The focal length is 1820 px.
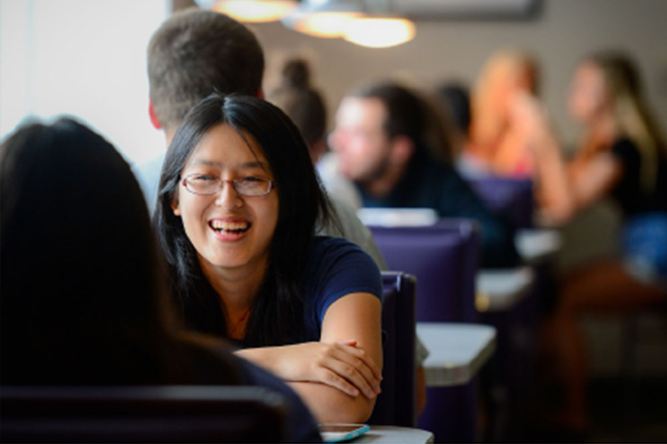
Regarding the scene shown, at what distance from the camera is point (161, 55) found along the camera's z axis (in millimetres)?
3815

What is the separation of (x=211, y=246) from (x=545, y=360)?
6.77 m

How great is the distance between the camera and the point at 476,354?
3879 mm

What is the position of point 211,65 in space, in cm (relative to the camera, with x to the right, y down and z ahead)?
(-25, -32, 377)

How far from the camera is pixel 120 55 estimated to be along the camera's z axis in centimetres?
545

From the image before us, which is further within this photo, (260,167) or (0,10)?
(0,10)

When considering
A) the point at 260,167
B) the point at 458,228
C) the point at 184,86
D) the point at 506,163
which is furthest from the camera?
the point at 506,163

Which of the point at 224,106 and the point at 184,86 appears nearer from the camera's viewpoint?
the point at 224,106

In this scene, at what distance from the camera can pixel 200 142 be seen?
9.71ft

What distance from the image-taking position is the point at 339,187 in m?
6.39

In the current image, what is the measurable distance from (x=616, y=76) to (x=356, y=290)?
717 centimetres

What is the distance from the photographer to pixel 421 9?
11112mm

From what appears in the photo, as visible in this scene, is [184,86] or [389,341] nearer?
[389,341]

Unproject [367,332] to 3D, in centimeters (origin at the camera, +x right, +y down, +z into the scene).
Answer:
(5, 17, 282)

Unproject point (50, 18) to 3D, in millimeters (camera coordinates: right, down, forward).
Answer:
(-762, -549, 4912)

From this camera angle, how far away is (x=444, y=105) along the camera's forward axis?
8868 millimetres

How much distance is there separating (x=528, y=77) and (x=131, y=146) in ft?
17.2

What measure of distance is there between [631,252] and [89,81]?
14.9 ft

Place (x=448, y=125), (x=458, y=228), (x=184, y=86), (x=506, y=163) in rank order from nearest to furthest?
(x=184, y=86) < (x=458, y=228) < (x=448, y=125) < (x=506, y=163)

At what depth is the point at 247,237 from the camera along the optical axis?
2.97m

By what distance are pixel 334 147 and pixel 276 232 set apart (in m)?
3.84

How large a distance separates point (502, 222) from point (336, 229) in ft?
9.58

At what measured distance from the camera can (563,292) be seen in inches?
359
